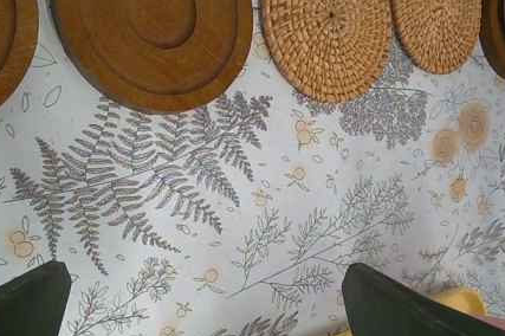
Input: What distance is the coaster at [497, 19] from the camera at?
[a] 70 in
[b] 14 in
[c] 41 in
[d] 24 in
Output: b
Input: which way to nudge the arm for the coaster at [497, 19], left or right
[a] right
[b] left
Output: a
